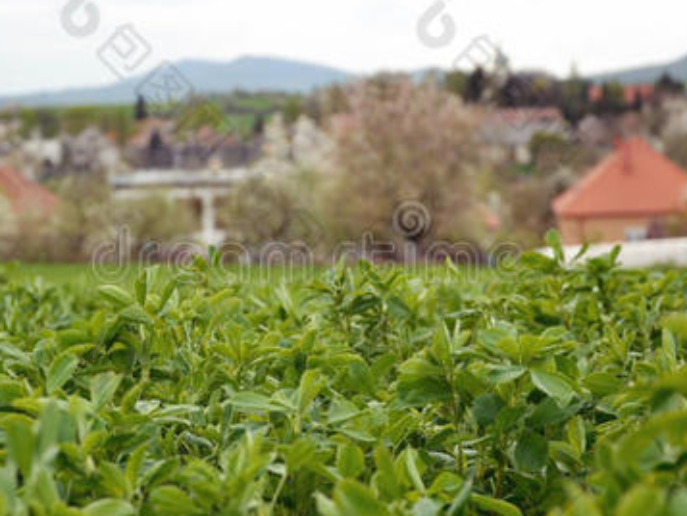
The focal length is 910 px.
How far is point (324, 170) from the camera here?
33.1 m

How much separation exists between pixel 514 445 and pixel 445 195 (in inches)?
1154

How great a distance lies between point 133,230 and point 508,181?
21.3 meters

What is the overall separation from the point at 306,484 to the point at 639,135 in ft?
189

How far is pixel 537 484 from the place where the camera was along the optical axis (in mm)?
1160

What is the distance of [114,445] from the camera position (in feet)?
3.46

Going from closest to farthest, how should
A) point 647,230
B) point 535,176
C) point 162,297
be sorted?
point 162,297, point 647,230, point 535,176

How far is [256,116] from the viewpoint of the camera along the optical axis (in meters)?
67.1

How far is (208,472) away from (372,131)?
2959cm

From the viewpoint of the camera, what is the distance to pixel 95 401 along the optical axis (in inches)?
40.6

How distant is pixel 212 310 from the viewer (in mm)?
1672

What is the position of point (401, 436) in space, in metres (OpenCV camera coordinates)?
(0.07, 0.22, 1.15)

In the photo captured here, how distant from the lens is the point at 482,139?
32271 mm

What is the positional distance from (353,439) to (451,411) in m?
0.19

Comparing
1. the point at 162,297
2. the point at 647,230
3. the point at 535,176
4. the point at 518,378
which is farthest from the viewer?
the point at 535,176

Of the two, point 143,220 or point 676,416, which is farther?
point 143,220

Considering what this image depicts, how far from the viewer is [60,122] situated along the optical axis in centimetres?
6261

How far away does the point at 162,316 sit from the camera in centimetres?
147

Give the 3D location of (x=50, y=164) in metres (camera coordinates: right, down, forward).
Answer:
(-16.87, -5.38, 51.79)

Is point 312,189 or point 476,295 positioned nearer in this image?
point 476,295

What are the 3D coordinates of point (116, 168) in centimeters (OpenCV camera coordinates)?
(-1217, -480, 4825)

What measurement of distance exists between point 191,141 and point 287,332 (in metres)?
46.2

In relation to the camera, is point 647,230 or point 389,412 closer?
point 389,412
